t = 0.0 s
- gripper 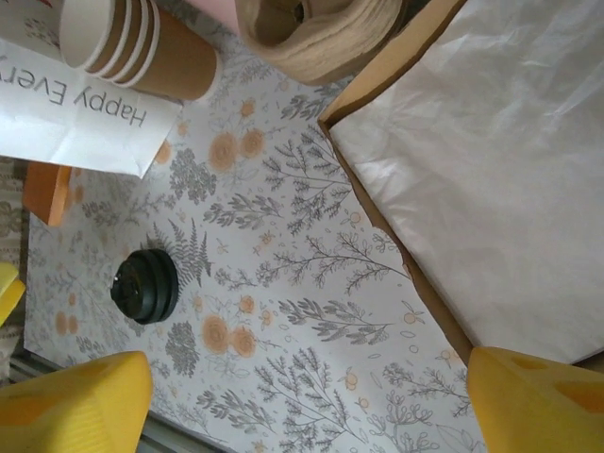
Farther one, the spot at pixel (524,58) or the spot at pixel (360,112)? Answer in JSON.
{"result": "spot at pixel (360,112)"}

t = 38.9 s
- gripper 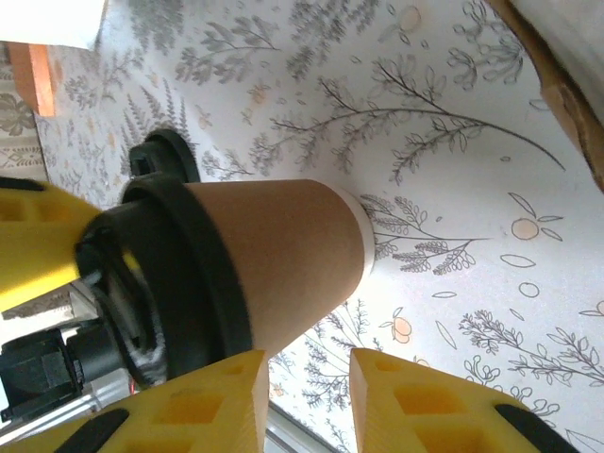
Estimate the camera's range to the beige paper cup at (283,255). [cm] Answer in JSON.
{"result_cm": 12.9}

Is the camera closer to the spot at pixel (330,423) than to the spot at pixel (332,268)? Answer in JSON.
{"result": false}

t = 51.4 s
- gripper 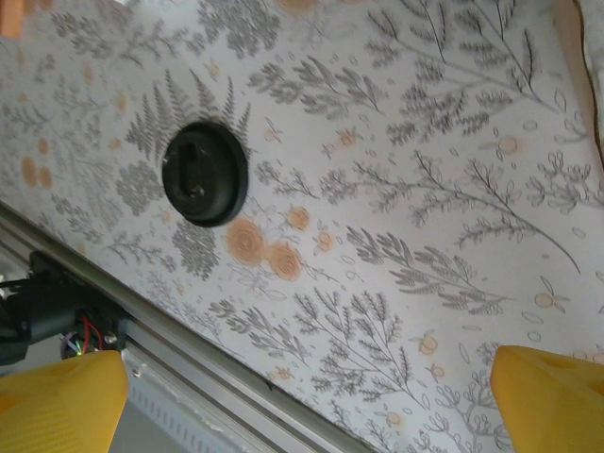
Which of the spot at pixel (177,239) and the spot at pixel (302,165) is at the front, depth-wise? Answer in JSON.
{"result": "spot at pixel (302,165)"}

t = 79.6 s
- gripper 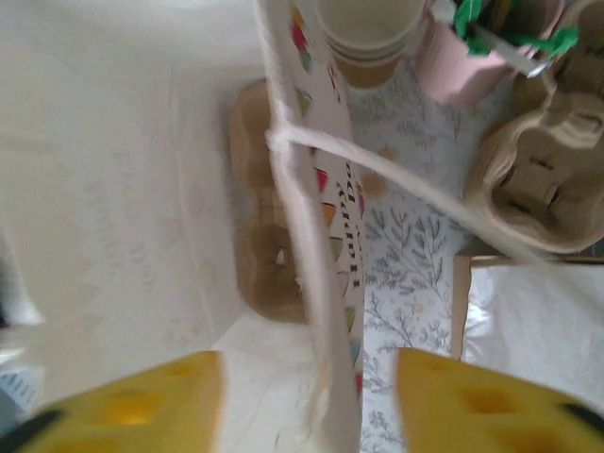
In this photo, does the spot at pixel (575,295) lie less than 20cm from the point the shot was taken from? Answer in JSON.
{"result": false}

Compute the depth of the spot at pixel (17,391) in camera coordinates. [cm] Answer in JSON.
{"result_cm": 44.9}

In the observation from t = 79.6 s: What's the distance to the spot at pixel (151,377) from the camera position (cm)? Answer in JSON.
{"result_cm": 7.5}

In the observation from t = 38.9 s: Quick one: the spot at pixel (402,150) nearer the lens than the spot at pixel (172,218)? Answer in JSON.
{"result": false}

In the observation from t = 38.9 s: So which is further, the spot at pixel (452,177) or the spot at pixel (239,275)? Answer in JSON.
{"result": "spot at pixel (452,177)"}

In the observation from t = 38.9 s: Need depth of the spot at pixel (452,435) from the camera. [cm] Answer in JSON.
{"result_cm": 5.9}

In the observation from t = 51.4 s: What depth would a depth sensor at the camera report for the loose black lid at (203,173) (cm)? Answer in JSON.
{"result_cm": 29.2}

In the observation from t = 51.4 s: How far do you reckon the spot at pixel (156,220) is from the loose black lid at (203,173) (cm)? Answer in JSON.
{"result_cm": 10.5}

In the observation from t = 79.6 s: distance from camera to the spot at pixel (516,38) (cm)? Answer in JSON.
{"result_cm": 28.5}

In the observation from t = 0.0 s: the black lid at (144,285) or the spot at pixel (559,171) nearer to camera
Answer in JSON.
{"result": "spot at pixel (559,171)"}

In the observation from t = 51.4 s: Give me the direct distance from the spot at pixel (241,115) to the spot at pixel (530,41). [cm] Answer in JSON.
{"result_cm": 19.5}

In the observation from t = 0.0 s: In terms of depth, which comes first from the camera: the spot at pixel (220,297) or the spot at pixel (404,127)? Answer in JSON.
{"result": "spot at pixel (404,127)"}

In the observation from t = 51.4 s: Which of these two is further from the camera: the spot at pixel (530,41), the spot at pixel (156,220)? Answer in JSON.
{"result": "spot at pixel (156,220)"}

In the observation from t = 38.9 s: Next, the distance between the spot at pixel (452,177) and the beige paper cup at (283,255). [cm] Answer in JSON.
{"result_cm": 7.3}

